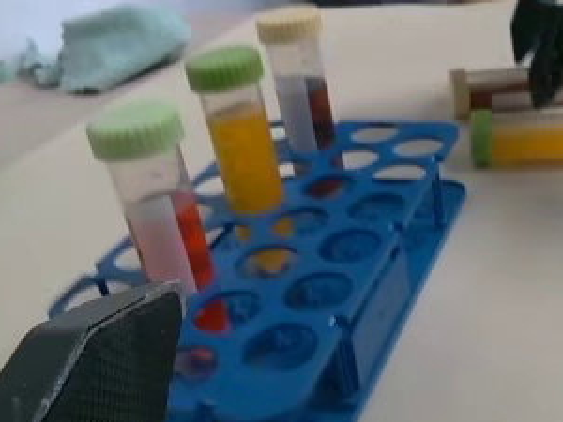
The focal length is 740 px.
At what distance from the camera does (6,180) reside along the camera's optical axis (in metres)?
0.587

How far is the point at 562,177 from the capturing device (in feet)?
1.380

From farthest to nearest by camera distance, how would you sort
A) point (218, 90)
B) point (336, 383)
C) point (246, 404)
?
1. point (218, 90)
2. point (336, 383)
3. point (246, 404)

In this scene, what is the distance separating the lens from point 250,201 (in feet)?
1.170

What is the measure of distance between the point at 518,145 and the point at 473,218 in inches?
2.74

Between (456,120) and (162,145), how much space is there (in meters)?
0.298

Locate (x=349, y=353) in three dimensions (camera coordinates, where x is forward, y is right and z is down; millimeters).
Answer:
(274, 26, 54)

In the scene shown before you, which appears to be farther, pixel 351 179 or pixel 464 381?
pixel 351 179

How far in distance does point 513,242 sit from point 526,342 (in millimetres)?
83

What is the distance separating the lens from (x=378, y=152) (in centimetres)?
39.5

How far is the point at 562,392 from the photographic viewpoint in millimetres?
270

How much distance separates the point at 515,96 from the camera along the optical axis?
20.13 inches

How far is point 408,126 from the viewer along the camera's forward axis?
1.376 ft

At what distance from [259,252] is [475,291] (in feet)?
0.339

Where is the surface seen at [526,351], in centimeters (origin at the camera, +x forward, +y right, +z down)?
(29.5, 10.2, 5.9)

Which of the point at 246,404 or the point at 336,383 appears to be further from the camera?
the point at 336,383

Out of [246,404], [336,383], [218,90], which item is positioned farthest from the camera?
[218,90]

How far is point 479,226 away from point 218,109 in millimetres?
155

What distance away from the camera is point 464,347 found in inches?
12.04

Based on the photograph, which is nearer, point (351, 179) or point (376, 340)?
point (376, 340)

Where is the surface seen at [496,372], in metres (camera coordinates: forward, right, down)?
(0.289, 0.087, 0.066)

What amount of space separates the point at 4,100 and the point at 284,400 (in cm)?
65.4

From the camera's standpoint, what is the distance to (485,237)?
381 millimetres
